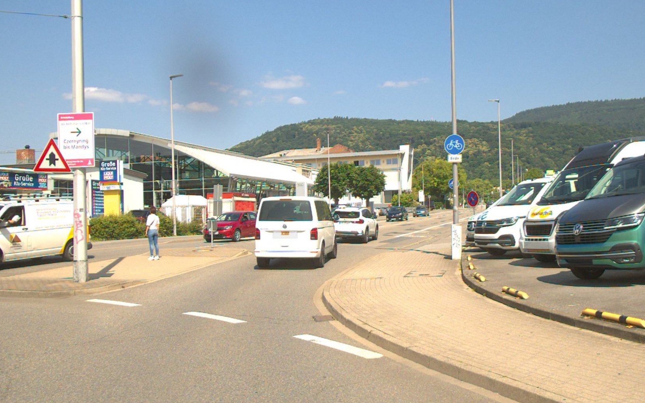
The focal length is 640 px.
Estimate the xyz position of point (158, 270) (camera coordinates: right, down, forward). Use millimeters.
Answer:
(-4664, 1870, 17964)

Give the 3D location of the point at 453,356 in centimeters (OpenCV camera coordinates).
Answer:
(133, 151, 646)

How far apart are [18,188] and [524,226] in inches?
1415

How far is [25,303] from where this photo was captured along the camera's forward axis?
12.3 meters

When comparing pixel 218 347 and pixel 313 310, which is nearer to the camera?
pixel 218 347

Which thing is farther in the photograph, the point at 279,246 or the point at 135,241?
the point at 135,241

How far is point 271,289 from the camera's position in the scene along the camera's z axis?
44.3 ft

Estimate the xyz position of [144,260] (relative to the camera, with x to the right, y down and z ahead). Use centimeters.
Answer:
(-584, 185, 2080)

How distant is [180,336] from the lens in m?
8.27

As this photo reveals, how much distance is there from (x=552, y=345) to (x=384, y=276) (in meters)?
8.27

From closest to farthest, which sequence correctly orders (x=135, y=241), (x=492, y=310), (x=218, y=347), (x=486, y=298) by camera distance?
(x=218, y=347), (x=492, y=310), (x=486, y=298), (x=135, y=241)

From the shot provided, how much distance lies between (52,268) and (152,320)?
11.0 metres

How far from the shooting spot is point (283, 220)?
17.2m

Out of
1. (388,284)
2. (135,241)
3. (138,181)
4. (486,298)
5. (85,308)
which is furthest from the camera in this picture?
(138,181)

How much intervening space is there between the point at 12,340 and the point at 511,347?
615 cm

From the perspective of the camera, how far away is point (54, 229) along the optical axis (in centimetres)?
1985

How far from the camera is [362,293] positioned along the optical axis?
11.6 metres

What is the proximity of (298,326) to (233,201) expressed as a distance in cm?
4284

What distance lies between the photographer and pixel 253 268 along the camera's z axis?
18.1 meters

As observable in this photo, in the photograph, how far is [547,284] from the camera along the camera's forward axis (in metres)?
10.6

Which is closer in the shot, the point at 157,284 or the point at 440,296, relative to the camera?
the point at 440,296

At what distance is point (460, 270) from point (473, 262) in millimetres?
822

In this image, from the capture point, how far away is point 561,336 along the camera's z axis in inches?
283
